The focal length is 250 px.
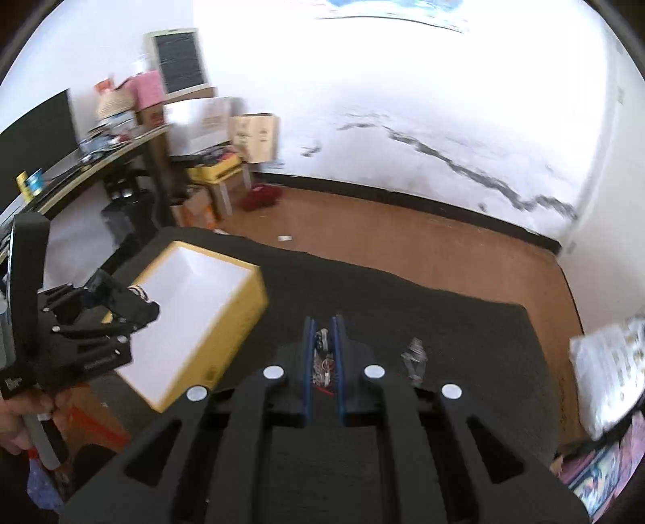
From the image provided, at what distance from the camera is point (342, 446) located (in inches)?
12.04

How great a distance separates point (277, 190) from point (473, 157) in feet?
4.33

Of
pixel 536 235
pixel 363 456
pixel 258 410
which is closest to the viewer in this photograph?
pixel 258 410

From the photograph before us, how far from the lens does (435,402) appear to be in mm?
66

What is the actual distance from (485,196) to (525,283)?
2.002 feet

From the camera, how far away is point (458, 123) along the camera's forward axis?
1.10 meters

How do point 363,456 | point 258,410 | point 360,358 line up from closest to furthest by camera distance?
point 258,410 < point 360,358 < point 363,456

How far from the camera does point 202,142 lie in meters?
1.25

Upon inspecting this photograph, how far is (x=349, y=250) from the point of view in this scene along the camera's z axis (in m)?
1.31

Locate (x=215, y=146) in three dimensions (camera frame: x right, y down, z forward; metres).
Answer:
(-0.707, -0.758, 1.355)

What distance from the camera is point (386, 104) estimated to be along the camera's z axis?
3.908 ft

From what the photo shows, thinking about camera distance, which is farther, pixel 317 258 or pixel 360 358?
pixel 317 258

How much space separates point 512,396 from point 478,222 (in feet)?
4.58

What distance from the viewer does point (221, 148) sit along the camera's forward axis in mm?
1317

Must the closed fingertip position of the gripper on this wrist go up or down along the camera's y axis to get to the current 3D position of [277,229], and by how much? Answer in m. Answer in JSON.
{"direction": "up", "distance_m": 0.244}

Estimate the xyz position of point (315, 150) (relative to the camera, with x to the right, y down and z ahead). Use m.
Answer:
(-0.067, -0.767, 1.551)

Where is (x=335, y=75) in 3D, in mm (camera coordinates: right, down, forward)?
(61, -1123, 1159)

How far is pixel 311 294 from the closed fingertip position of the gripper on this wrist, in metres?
0.40

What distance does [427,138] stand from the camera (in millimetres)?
1241

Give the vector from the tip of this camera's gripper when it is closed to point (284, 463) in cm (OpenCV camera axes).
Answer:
(-6.2, 26.5, 15.4)

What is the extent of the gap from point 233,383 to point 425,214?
1541 mm

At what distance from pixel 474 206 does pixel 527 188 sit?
1.360 feet

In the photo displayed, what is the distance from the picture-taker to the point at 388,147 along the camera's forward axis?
137.1 cm

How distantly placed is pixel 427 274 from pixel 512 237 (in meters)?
0.87

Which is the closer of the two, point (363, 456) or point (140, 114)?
point (363, 456)

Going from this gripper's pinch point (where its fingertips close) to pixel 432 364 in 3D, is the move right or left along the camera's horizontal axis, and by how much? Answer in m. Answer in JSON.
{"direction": "right", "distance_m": 0.197}
